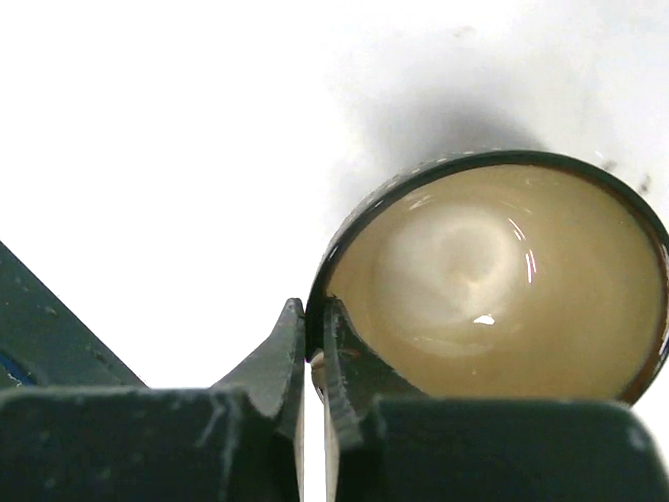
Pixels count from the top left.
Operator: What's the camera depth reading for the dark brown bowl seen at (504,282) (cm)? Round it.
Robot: Approximately 18 cm.
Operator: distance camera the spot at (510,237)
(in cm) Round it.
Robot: Approximately 17 cm.
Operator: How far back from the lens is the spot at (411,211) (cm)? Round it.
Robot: Approximately 18 cm.
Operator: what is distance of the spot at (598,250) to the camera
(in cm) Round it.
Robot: Approximately 16 cm.
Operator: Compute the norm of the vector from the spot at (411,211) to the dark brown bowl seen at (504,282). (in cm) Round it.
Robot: Approximately 5 cm.
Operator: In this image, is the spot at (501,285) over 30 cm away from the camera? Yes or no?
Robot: No.
